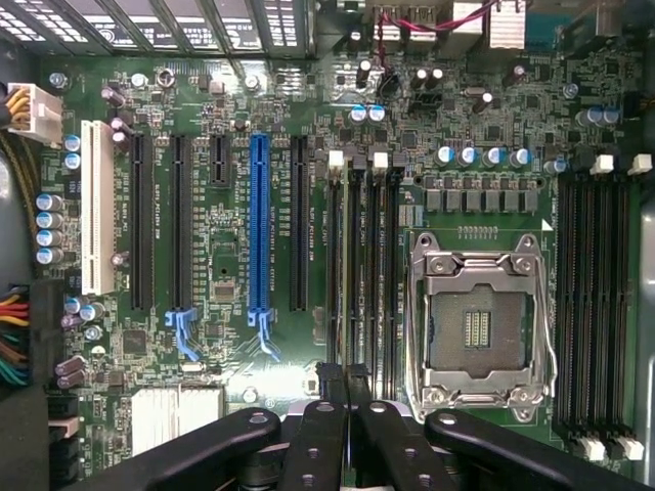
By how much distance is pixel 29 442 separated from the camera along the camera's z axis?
0.179 meters

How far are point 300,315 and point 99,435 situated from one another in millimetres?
126

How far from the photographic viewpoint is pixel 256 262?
0.687 ft

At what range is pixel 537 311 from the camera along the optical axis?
0.218m

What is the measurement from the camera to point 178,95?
8.34 inches

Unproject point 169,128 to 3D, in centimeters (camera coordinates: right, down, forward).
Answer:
(-8.3, -6.5, 21.2)

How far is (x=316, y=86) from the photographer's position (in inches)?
8.42

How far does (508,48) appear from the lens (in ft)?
0.613

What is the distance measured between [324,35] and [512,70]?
0.099m

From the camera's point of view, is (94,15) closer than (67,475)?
Yes

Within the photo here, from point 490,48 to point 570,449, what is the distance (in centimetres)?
21.0

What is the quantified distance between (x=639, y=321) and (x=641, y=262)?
0.033 metres

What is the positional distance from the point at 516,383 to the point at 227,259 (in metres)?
0.169

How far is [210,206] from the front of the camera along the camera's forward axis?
21.4cm

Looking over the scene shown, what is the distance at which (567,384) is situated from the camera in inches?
8.58

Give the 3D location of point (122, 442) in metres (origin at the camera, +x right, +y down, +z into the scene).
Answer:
(-0.110, 0.104, 0.215)

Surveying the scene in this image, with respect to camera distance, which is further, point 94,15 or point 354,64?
point 354,64

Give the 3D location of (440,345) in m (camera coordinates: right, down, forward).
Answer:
(0.061, 0.051, 0.216)

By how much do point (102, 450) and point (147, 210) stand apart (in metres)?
0.132

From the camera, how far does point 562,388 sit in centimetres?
21.7
